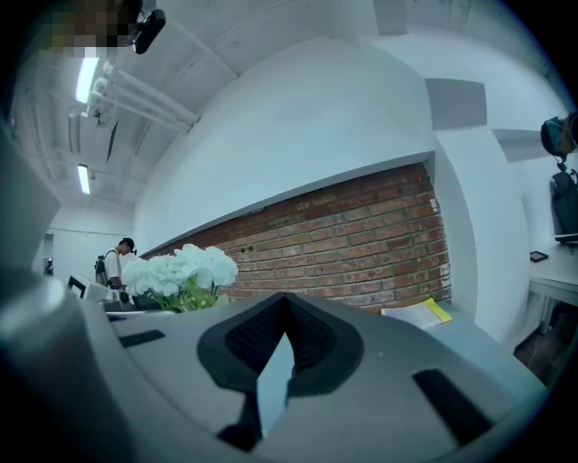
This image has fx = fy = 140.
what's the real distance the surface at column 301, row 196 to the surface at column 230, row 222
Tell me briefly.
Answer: roughly 561 millimetres
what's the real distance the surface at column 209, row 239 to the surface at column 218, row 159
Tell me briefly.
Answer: roughly 654 millimetres
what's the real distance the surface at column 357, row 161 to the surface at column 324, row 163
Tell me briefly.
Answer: roughly 140 millimetres
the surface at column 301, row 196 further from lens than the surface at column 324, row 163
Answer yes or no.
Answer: Yes.
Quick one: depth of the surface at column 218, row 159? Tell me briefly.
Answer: Somewhere near 913 millimetres.
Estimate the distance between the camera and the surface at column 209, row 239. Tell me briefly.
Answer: 1077 millimetres or so.
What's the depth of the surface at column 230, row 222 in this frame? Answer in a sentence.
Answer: I'd say 970 millimetres.
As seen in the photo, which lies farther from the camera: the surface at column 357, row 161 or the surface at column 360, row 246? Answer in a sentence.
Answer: The more distant is the surface at column 360, row 246.
